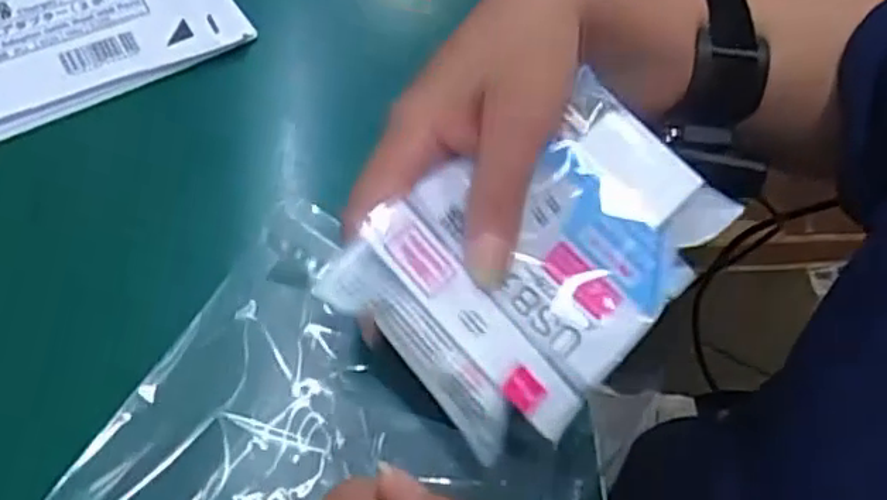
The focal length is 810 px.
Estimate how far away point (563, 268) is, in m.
0.29
